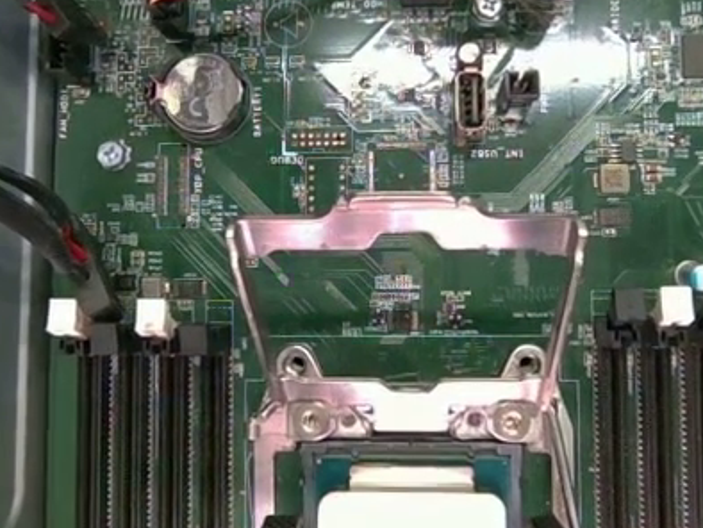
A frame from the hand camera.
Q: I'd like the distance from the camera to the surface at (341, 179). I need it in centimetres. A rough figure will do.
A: Approx. 17 cm.
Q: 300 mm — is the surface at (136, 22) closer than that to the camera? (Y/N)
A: Y.
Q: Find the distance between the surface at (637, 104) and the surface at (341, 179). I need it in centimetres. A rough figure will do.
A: Approx. 7 cm.
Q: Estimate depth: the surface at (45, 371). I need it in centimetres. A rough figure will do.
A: Approx. 18 cm.
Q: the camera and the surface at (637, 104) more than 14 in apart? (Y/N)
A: N.
